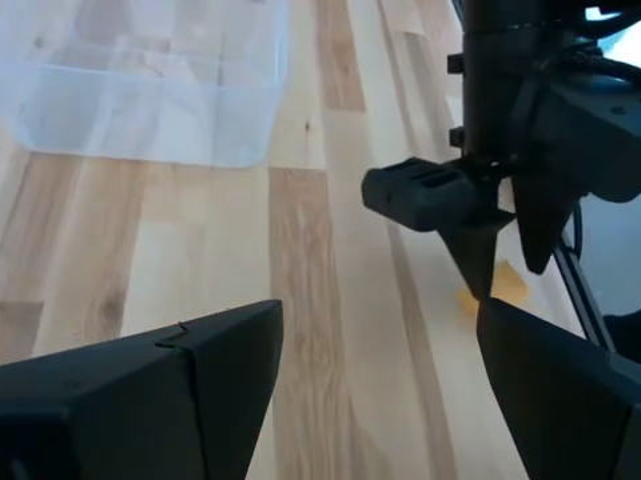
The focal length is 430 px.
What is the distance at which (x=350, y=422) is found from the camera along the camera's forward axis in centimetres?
24.9

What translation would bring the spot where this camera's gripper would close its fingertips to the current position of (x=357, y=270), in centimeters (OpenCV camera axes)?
(1.1, 0.1, 19.6)

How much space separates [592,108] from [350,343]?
184 millimetres

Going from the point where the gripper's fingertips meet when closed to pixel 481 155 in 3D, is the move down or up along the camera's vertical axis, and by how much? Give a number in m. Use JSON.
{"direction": "up", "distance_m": 0.067}

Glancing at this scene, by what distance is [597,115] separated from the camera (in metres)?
0.18

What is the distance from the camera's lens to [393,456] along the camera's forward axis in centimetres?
24.2

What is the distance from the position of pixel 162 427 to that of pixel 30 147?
0.33 m

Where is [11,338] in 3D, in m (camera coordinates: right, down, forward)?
(-0.169, 0.054, 0.242)

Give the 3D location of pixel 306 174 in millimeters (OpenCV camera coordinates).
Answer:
(-11, -52, 345)

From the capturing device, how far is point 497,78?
214mm

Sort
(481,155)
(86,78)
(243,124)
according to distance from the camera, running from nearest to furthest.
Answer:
1. (481,155)
2. (86,78)
3. (243,124)

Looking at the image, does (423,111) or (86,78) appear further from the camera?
(423,111)

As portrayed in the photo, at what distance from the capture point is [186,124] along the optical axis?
0.979ft

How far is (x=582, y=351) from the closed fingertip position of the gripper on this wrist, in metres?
0.05

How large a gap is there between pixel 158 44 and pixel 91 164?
14.8cm

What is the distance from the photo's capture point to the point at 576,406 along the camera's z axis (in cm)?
6.6

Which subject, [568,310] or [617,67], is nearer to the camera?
[617,67]

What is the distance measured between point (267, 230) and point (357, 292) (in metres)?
0.08

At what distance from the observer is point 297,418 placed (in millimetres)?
245

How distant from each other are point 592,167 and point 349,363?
0.562 feet

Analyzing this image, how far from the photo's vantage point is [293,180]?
1.110 ft

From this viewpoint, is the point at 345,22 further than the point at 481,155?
Yes

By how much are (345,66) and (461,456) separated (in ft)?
1.17

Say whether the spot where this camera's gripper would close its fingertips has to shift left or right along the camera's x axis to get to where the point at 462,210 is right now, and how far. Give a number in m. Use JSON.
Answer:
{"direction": "right", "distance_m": 0.052}

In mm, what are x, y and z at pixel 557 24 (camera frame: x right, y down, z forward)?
(111, -101, 197)

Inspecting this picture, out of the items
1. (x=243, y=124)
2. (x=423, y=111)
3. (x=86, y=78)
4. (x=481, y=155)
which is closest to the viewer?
(x=481, y=155)

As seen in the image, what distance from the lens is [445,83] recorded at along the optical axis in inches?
17.63
